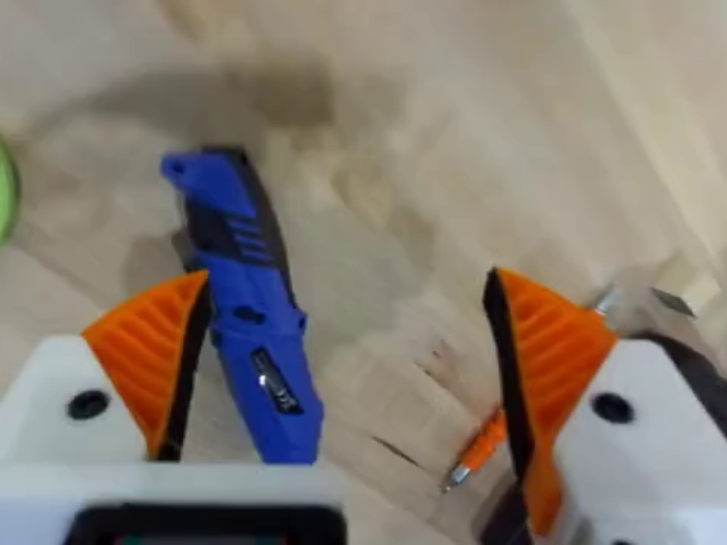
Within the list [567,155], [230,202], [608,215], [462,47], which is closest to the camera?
[230,202]

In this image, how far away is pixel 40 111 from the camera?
266 mm

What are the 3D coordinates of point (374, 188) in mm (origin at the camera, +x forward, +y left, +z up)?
(349, -7, 53)

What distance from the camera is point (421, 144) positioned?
0.35m

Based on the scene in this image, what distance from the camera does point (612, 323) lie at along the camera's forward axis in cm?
46.8

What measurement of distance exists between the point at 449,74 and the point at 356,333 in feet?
0.58

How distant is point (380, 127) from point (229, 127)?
0.302ft

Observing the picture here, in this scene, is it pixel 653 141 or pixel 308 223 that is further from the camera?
pixel 653 141

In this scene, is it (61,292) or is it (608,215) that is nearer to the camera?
(61,292)

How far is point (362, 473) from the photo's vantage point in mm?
412

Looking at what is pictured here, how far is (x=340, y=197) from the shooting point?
1.122ft

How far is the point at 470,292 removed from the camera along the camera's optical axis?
0.40m

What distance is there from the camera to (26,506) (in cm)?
9.9

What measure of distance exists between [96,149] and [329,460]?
0.846ft

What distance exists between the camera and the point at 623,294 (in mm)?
463

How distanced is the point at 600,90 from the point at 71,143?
33.9 cm

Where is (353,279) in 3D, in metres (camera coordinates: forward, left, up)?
(0.363, 0.007, -0.004)

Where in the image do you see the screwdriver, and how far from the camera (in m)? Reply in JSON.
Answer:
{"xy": [240, 341], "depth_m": 0.303}
